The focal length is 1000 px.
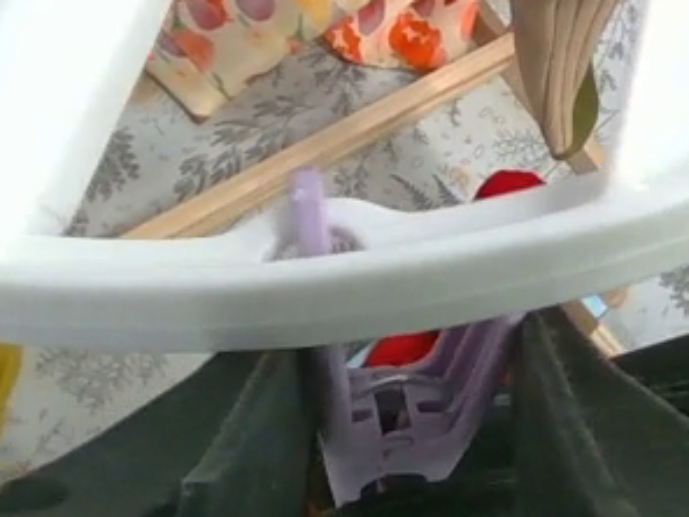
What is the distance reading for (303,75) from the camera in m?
0.645

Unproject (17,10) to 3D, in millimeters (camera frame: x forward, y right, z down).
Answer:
(122, -39, -30)

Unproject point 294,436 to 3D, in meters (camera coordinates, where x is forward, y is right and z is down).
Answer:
(0.097, -0.004, 0.017)

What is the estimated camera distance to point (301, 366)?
0.116 meters

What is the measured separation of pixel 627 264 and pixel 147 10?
66 millimetres

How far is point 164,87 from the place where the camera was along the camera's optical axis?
0.610m

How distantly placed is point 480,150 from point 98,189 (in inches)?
9.60

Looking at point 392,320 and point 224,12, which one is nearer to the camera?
point 392,320

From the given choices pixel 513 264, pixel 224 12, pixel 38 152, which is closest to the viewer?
pixel 513 264

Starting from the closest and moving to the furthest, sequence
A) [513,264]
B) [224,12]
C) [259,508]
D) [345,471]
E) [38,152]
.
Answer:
1. [259,508]
2. [513,264]
3. [38,152]
4. [345,471]
5. [224,12]

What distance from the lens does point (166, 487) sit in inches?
3.05

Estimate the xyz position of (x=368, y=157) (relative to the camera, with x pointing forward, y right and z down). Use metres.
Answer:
(0.637, 0.017, -0.065)

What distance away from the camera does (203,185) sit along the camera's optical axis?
0.604 metres

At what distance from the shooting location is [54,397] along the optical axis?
1.785 feet

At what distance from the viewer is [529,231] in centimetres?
9.5

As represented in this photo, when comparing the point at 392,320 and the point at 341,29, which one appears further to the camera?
the point at 341,29

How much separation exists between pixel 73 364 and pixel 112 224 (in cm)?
8.2

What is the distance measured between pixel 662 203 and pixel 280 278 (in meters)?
0.039

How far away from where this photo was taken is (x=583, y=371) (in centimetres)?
10.4

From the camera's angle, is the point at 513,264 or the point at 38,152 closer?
the point at 513,264

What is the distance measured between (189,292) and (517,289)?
3.5 centimetres

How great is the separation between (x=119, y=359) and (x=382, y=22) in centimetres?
26.9

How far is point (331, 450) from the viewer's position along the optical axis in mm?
147
